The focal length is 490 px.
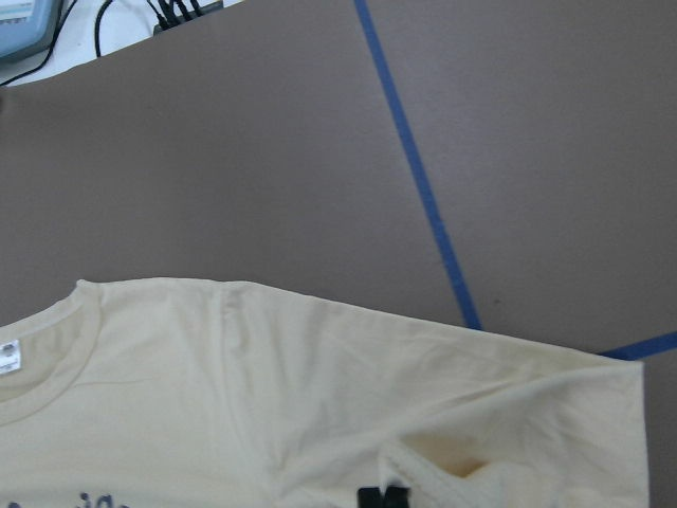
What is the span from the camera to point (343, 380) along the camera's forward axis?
1.152ft

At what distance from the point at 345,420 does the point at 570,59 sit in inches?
12.81

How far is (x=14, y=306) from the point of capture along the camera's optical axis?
0.426 metres

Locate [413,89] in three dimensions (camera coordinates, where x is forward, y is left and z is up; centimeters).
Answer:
(40.5, -6.1, 13.5)

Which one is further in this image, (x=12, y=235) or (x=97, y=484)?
(x=12, y=235)

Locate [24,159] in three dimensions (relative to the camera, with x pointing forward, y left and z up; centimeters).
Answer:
(47.0, 30.4, 9.0)

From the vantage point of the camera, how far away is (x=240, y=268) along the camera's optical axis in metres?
0.392

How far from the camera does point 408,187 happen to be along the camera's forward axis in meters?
0.382

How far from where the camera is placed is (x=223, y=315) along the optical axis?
15.08 inches

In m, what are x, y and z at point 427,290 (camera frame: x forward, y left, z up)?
(0.357, -0.064, -0.028)

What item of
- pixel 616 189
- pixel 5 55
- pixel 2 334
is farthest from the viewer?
pixel 5 55

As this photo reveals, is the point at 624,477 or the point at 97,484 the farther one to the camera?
the point at 97,484

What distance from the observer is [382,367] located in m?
0.348

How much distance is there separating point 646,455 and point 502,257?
0.492 ft

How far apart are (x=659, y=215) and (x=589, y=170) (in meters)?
0.055

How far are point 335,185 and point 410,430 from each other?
7.58 inches

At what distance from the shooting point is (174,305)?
395 mm

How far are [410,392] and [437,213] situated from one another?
13.3cm

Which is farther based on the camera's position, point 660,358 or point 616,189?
point 616,189

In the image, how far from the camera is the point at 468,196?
371 mm

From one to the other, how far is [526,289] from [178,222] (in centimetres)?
28.2

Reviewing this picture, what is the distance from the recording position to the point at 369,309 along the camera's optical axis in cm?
36.1

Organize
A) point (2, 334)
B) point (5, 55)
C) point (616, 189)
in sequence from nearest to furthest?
1. point (616, 189)
2. point (2, 334)
3. point (5, 55)
